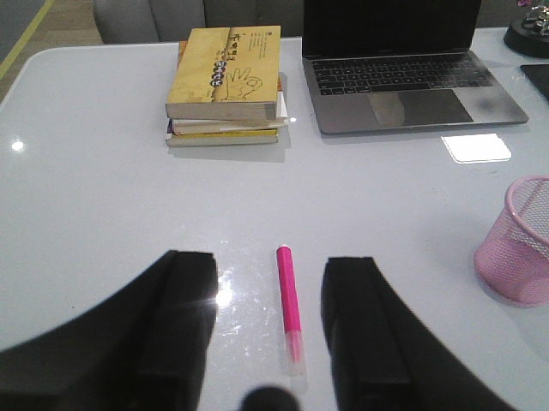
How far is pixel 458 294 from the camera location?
16.72 inches

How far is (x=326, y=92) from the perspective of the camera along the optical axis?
2.155ft

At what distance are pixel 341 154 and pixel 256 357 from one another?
294mm

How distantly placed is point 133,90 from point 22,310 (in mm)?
383

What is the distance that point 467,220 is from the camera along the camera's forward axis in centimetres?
49.1

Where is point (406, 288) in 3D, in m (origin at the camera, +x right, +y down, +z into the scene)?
(0.133, 0.104, 0.429)

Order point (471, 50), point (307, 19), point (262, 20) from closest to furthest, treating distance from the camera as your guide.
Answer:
1. point (307, 19)
2. point (471, 50)
3. point (262, 20)

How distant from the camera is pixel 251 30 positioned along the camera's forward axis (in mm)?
676

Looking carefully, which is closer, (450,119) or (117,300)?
(117,300)

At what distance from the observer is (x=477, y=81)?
677 millimetres

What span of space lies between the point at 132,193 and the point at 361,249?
0.929 ft

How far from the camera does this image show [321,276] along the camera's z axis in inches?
17.26

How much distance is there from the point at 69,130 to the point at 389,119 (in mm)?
460

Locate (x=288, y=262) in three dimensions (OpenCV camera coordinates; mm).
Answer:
(14, 78, 432)

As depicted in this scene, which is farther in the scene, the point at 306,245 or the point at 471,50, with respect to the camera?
the point at 471,50

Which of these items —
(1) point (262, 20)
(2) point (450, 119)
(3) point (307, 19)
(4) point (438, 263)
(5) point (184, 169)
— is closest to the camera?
(4) point (438, 263)

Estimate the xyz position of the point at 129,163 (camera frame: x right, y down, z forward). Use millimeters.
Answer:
(-193, -31, 558)

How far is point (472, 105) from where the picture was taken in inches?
24.90

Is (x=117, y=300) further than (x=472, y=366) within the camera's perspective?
No

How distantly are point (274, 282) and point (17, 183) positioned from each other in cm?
35.1

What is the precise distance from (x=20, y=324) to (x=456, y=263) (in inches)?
17.31

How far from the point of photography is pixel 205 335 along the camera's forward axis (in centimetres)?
9.1

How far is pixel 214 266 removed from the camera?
0.365ft
